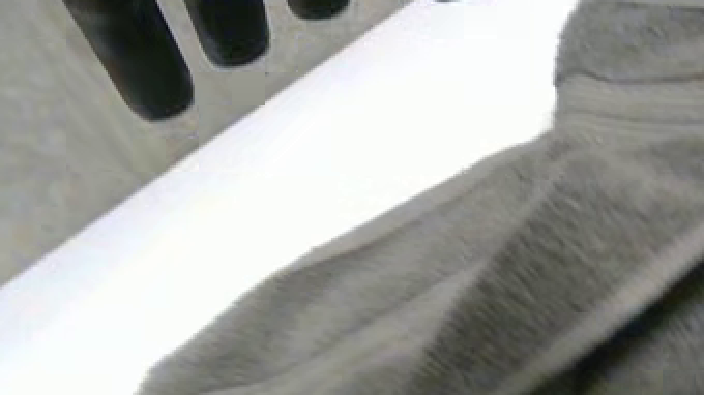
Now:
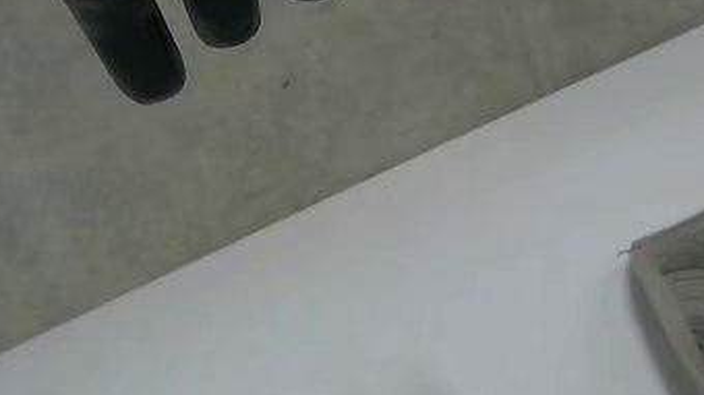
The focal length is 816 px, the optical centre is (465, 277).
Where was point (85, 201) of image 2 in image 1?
out of view
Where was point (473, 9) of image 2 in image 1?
[34, 107]
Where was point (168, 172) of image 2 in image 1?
out of view
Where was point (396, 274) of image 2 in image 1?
out of view
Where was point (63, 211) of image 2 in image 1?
out of view
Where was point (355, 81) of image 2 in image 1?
out of view
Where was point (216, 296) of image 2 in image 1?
out of view
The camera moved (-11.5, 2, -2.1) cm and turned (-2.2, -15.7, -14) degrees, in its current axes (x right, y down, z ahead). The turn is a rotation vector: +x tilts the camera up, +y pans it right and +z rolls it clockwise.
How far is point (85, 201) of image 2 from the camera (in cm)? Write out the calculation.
In image 1: out of view, so can't triangulate
Estimated depth ≈ 63.8 cm
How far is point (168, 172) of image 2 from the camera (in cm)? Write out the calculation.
In image 1: out of view, so can't triangulate
Estimated depth ≈ 65.0 cm
